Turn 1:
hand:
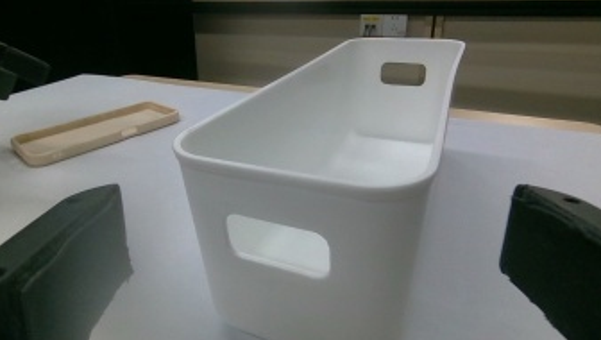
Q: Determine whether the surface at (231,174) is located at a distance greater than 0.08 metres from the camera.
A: Yes
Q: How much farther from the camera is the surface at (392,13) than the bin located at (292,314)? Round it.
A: ~0.98 metres
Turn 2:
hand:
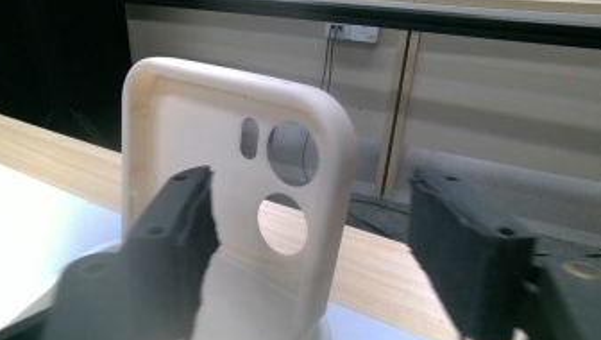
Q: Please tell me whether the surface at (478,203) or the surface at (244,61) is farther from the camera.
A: The surface at (244,61)
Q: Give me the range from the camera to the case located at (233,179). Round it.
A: ~0.12 metres
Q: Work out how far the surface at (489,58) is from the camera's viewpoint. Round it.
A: ~1.15 metres
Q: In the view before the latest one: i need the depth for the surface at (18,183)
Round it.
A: ~0.32 metres
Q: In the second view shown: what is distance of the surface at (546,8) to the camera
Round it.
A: ~0.96 metres
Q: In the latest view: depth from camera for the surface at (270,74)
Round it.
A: ~1.41 metres
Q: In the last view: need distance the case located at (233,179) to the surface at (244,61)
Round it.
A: ~1.39 metres
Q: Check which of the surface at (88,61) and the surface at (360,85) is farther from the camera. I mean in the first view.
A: The surface at (88,61)
